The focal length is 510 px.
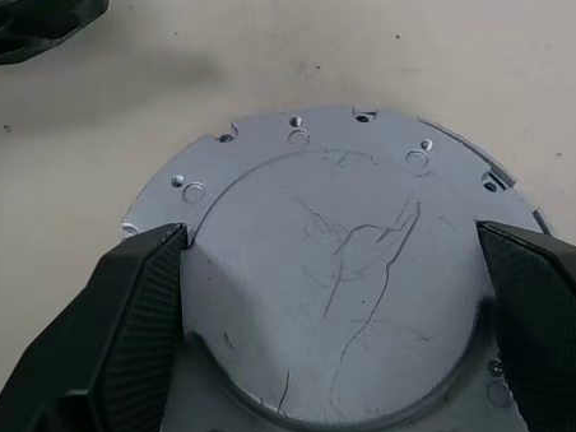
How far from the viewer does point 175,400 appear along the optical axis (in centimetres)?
8.6

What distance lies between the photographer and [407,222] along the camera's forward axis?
0.099 m

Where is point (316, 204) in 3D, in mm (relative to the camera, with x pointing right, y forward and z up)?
(6, 100, 2)

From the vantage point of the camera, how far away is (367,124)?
0.367 feet

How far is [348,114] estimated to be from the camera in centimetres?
11.3

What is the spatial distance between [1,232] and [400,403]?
12.6 centimetres

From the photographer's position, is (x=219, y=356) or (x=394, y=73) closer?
(x=219, y=356)

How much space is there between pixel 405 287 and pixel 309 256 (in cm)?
1.8

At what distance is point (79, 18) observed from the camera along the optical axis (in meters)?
0.132

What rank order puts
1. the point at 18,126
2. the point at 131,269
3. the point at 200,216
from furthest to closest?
1. the point at 18,126
2. the point at 200,216
3. the point at 131,269

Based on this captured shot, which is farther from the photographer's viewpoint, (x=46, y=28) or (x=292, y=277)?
(x=46, y=28)

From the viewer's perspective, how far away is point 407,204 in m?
0.101

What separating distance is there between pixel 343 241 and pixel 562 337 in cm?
3.9

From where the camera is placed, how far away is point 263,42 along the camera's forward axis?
0.579 ft

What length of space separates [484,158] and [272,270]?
54 millimetres

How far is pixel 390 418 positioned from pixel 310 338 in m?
0.018

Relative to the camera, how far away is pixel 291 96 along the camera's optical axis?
0.167m

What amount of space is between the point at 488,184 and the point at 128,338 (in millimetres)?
79

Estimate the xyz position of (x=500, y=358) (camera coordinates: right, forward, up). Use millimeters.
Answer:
(37, 89, -24)

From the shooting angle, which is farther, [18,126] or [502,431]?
[18,126]

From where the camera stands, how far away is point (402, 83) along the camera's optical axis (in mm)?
167

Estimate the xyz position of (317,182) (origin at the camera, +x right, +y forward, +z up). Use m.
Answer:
(0.006, 0.103, 0.007)

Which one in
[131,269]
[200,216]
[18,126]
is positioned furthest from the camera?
[18,126]
